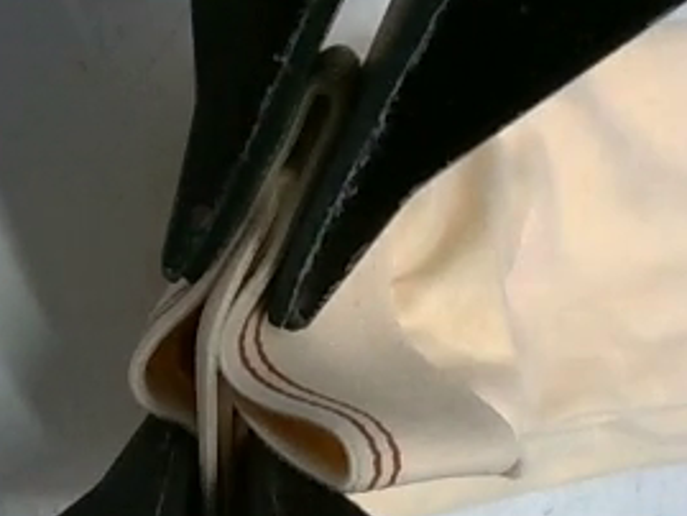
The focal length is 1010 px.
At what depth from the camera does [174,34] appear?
155 mm

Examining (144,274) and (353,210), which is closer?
(353,210)

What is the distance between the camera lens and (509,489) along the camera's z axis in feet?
0.742

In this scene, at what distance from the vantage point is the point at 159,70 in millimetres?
155

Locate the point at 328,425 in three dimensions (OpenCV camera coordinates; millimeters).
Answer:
(-2, 21, 124)

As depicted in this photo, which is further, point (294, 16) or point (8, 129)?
point (8, 129)

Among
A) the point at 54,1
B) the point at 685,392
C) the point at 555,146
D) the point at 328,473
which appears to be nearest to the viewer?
the point at 328,473

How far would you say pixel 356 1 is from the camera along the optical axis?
176 millimetres

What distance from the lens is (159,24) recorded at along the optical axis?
15.3cm

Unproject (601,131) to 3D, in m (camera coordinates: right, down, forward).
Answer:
(0.052, -0.025, 0.212)

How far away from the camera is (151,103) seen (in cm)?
15.5

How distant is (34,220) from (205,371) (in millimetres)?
48

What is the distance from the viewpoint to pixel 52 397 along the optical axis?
154mm

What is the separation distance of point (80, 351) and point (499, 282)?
8.3 centimetres

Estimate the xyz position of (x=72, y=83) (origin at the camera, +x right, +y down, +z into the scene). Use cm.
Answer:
(-4.0, -2.6, 14.6)

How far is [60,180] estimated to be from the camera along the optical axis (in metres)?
0.148

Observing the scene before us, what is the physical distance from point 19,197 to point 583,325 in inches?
4.92

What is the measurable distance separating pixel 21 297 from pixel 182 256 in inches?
1.71

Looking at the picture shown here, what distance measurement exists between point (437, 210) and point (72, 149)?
70 millimetres

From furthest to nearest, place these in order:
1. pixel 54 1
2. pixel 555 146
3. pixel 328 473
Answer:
pixel 555 146
pixel 54 1
pixel 328 473

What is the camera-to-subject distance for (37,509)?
0.512 feet

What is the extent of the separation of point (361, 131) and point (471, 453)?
5.9 centimetres

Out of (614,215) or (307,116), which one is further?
(614,215)
